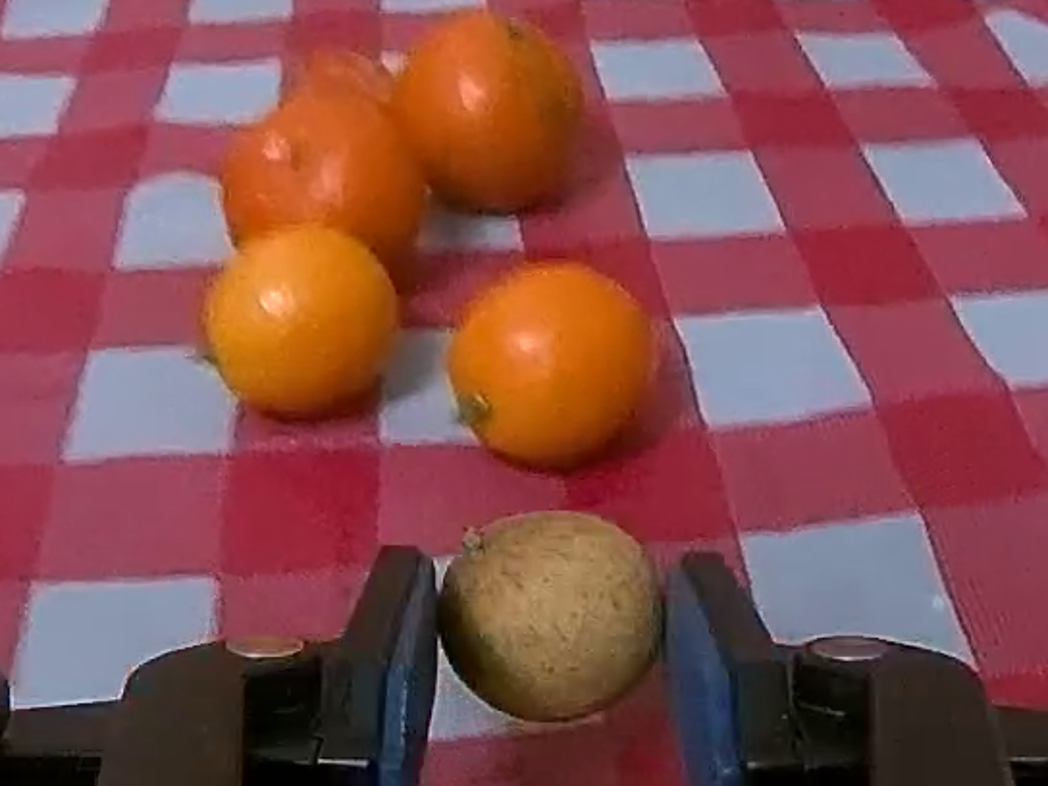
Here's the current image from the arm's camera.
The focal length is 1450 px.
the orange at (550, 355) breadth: 3.3 centimetres
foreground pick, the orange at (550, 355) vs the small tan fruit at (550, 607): The small tan fruit
